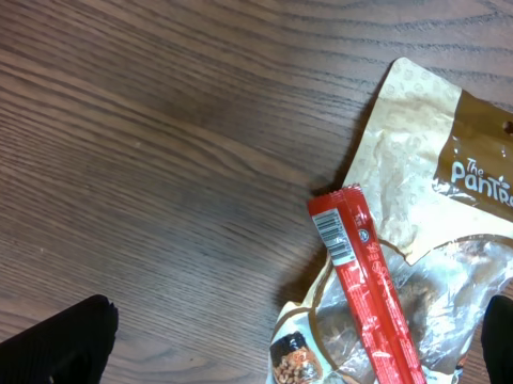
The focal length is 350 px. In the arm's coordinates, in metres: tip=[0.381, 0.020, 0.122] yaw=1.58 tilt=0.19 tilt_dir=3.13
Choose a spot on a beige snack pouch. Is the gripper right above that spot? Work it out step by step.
Beige snack pouch: at (482, 187)
Spot straight below the gripper: (291, 193)
Error right in the picture ≈ 0.106 m
Error up in the picture ≈ 0.012 m
Picture right, in the arm's axes = (cos(yaw), sin(yaw)) = (cos(1.58), sin(1.58)) = (-0.009, 1.000)
Picture up, in the arm's axes = (-sin(yaw), cos(yaw)) = (-1.000, -0.009)
Move = error right × picture right + error up × picture up = 0.106 × (-0.009, 1.000) + 0.012 × (-1.000, -0.009) = (-0.013, 0.106) m
Goal = tip + move = (0.381, 0.020) + (-0.013, 0.106) = (0.368, 0.126) m
Distance to move = √((-0.013)² + 0.106²) = 0.107 m
Lined up (within 0.02 m)? 0.107 ≥ 0.02, so no
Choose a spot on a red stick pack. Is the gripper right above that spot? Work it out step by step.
Red stick pack: at (338, 209)
Spot straight below the gripper: (291, 193)
Error right in the picture ≈ 0.028 m
Error up in the picture ≈ -0.004 m
Picture right, in the arm's axes = (cos(yaw), sin(yaw)) = (cos(1.58), sin(1.58)) = (-0.009, 1.000)
Picture up, in the arm's axes = (-sin(yaw), cos(yaw)) = (-1.000, -0.009)
Move = error right × picture right + error up × picture up = 0.028 × (-0.009, 1.000) + (-0.004) × (-1.000, -0.009) = (0.004, 0.028) m
Goal = tip + move = (0.381, 0.020) + (0.004, 0.028) = (0.385, 0.048) m
Distance to move = √(0.004² + 0.028²) = 0.028 m
Lined up (within 0.02 m)? 0.028 ≥ 0.02, so no
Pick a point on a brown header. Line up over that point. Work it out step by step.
Brown header: at (497, 158)
Spot straight below the gripper: (291, 193)
Error right in the picture ≈ 0.115 m
Error up in the picture ≈ 0.027 m
Picture right, in the arm's axes = (cos(yaw), sin(yaw)) = (cos(1.58), sin(1.58)) = (-0.009, 1.000)
Picture up, in the arm's axes = (-sin(yaw), cos(yaw)) = (-1.000, -0.009)
Move = error right × picture right + error up × picture up = 0.115 × (-0.009, 1.000) + 0.027 × (-1.000, -0.009) = (-0.028, 0.115) m
Goal = tip + move = (0.381, 0.020) + (-0.028, 0.115) = (0.353, 0.135) m
Distance to move = √((-0.028)² + 0.115²) = 0.118 m
Lined up before the move (within 0.02 m)? 0.118 ≥ 0.02, so no
